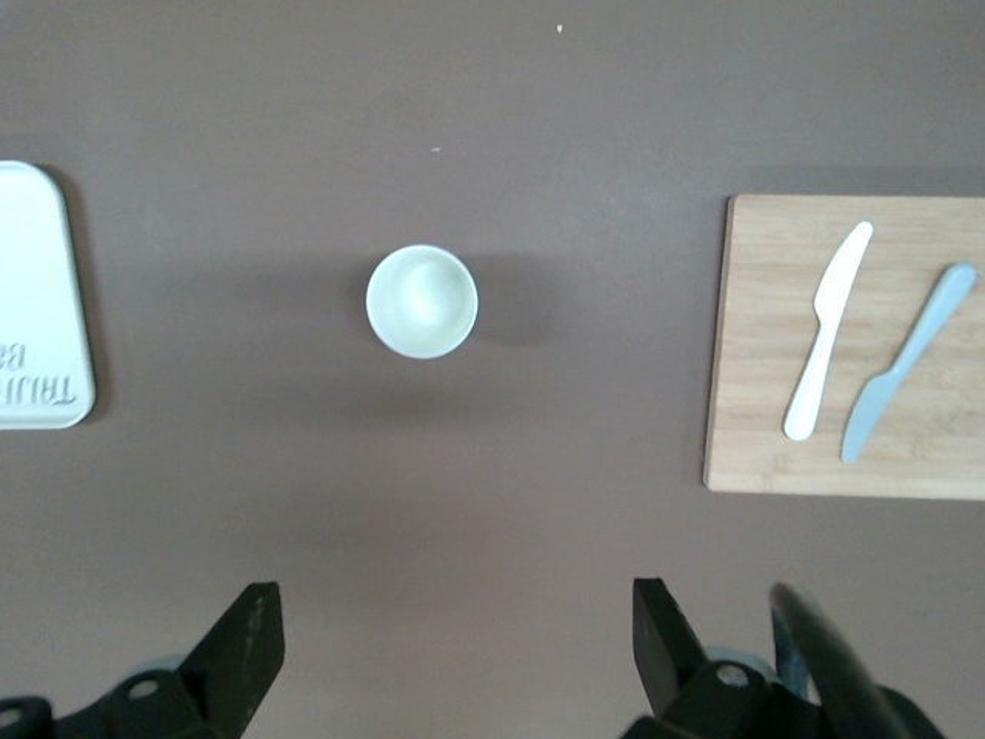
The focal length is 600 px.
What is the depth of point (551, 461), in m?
0.507
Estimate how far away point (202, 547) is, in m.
0.538
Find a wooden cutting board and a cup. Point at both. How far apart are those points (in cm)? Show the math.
Wooden cutting board: pixel (925, 450), depth ≈ 47.9 cm
Cup: pixel (422, 296), depth ≈ 44.5 cm
Gap across the image ≈ 42.1 cm
Depth gap = 47.9 - 44.5 = 3.4 cm
Straight-line distance = √(gap across the image² + depth gap²) = √(42.1² + 3.4²) = 42.2 cm
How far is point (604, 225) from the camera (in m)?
0.467
